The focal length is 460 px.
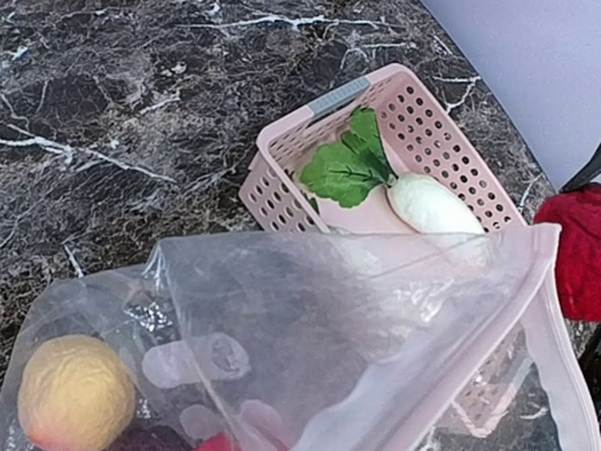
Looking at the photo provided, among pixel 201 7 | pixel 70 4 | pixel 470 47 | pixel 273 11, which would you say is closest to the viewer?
pixel 70 4

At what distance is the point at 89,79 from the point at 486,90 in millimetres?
558

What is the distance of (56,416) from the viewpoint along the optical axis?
22.0cm

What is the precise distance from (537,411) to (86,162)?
54.3cm

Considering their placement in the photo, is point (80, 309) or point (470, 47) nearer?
point (80, 309)

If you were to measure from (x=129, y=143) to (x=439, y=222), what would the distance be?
0.963 feet

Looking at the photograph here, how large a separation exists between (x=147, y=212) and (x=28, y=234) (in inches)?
3.88

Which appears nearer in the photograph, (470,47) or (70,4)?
(70,4)

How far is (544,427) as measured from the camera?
460mm

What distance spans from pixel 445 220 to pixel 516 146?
29.4cm

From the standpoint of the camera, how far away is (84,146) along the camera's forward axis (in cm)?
35.4

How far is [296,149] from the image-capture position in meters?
0.410

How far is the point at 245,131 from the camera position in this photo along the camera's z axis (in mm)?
428

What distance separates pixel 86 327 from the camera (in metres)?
0.293

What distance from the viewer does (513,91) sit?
69.3cm

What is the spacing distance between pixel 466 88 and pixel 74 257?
1.842ft

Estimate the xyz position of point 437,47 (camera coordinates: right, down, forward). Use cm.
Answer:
(20.6, -26.7, 63.5)

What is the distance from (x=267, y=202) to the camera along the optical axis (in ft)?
1.191

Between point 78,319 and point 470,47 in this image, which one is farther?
point 470,47

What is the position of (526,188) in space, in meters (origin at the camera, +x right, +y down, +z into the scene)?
(0.323, -0.057, 0.603)

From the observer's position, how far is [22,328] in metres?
0.280

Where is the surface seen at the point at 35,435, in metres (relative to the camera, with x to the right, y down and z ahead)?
(-0.155, 0.122, 0.219)

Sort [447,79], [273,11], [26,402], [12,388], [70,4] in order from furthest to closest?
[447,79] → [273,11] → [70,4] → [12,388] → [26,402]
